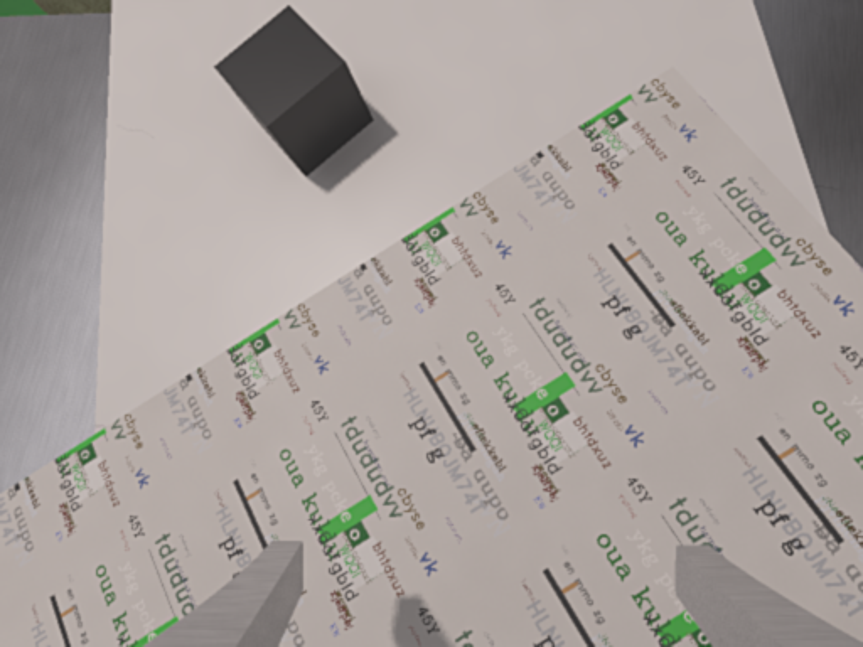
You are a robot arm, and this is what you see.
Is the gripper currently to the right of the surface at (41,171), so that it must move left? yep
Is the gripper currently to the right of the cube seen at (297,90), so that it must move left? yep
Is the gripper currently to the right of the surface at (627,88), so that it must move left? nope
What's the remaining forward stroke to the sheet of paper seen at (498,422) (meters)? 0.052 m
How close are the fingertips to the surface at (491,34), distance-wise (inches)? 7.2 in
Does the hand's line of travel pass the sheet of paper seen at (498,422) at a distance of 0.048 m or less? yep
